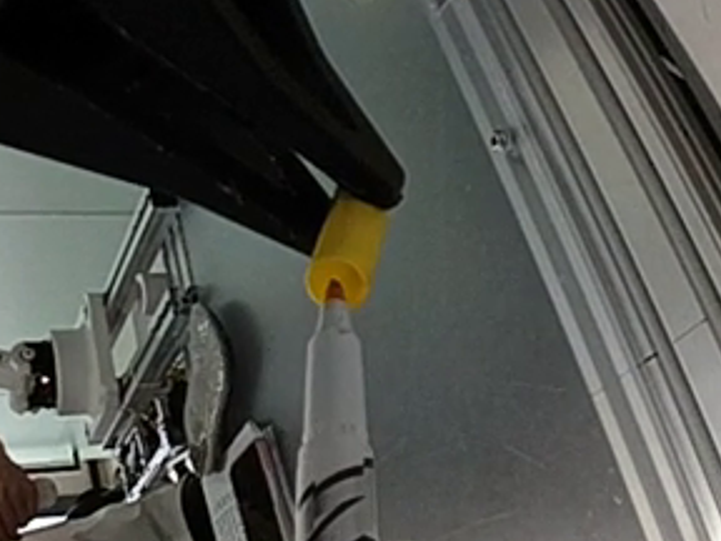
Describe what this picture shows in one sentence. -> Black gripper fingers hold a small yellow cap at the tip of a white marker, above a grey surface with metal rails along one side.
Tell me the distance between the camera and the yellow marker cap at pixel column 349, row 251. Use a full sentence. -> Measured from the camera, the yellow marker cap at pixel column 349, row 251 is 0.156 meters away.
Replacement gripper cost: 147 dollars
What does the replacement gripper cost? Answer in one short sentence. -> The replacement gripper costs 147 dollars.
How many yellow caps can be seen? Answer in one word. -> One
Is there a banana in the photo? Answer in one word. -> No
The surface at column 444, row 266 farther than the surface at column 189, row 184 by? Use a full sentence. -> The distance from the camera to the surface at column 444, row 266 exceeds that to the surface at column 189, row 184 by 0.291 meters.
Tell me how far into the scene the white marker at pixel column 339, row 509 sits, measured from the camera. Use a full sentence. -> The white marker at pixel column 339, row 509 sits 0.101 meters from the camera.
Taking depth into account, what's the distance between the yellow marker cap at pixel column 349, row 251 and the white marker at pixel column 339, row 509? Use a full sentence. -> A straight line from the yellow marker cap at pixel column 349, row 251 to the white marker at pixel column 339, row 509 would be 0.063 meters long.
